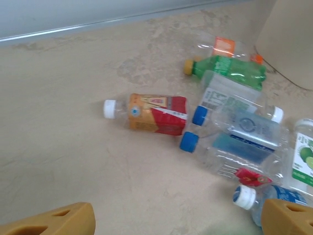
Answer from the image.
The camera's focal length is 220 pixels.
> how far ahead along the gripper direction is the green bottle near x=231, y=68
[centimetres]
35.1 centimetres
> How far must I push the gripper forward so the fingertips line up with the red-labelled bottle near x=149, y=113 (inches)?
9.2 inches
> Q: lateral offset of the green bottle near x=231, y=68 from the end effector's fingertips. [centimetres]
right 10.6 centimetres
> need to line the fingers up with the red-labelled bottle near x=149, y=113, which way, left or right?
left
